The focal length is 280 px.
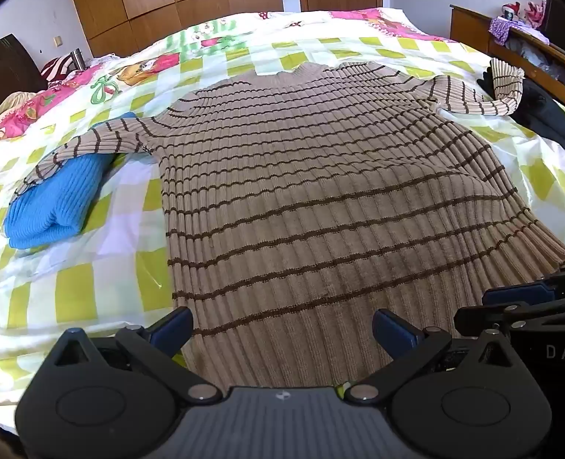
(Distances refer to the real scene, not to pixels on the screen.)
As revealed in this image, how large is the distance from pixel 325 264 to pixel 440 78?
400 mm

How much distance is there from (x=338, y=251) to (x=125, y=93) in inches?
25.06

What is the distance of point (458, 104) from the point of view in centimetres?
32.7

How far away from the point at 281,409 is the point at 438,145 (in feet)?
1.03

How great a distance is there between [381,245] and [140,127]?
358 millimetres

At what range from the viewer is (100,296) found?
217 mm

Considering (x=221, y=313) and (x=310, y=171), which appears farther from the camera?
(x=310, y=171)

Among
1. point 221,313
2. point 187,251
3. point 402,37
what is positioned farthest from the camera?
point 402,37

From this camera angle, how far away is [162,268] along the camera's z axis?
8.77 inches

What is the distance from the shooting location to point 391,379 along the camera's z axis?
60 mm

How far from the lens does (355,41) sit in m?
0.56

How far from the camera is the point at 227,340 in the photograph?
0.18 meters

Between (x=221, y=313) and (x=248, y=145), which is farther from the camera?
(x=248, y=145)

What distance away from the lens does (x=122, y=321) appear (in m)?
0.21

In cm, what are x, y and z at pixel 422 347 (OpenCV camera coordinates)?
(4.5, 3.7, 7.3)

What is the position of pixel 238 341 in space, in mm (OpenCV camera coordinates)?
(-31, 79, 182)

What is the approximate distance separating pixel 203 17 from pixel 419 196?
2.36 meters

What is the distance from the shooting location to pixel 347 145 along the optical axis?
11.98 inches

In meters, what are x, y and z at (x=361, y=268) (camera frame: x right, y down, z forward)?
(0.058, 0.028, 0.198)

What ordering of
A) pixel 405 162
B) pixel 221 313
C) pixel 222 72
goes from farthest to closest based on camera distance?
1. pixel 222 72
2. pixel 405 162
3. pixel 221 313

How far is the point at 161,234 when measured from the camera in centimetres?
24.4

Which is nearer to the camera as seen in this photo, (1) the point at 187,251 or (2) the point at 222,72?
(1) the point at 187,251

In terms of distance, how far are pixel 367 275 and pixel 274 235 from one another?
0.08 meters
